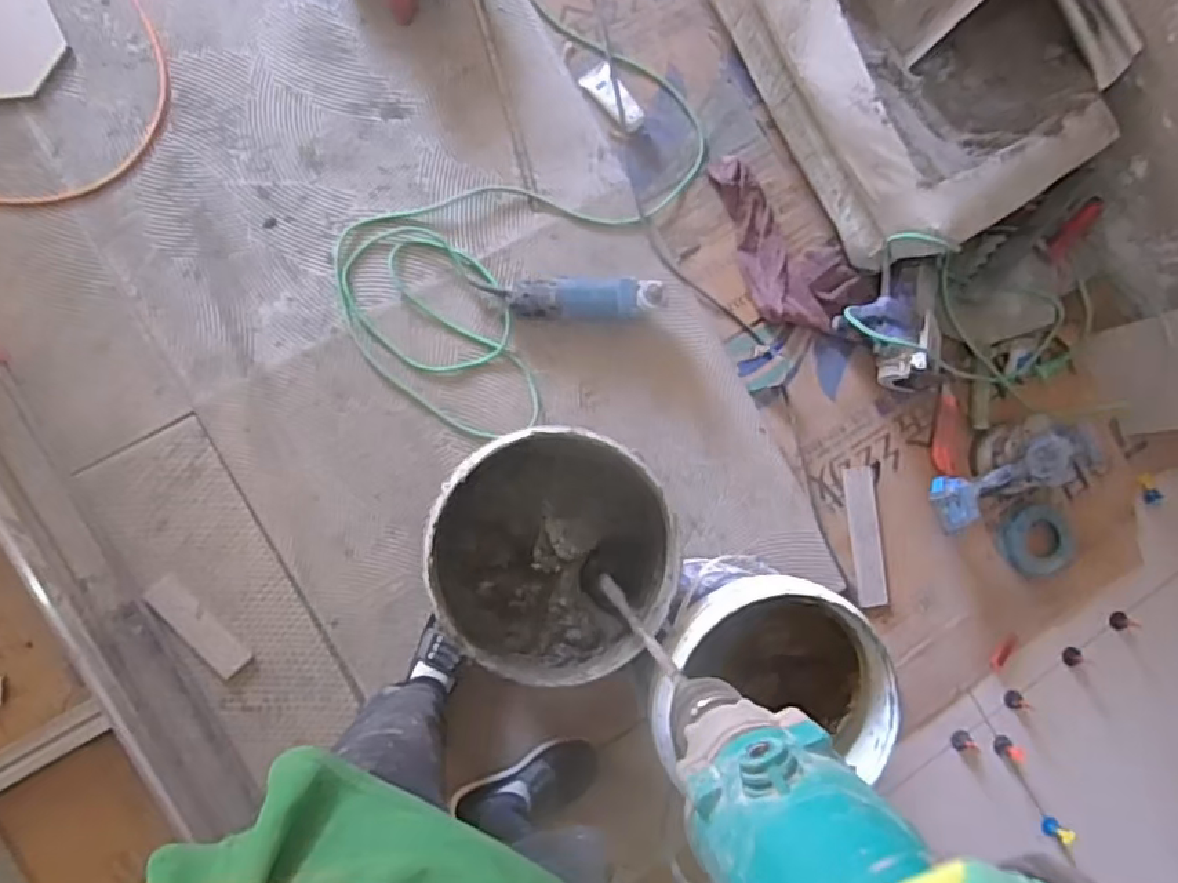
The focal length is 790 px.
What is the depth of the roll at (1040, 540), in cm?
139.8
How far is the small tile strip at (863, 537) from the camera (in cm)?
138.5
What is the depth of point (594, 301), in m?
1.236
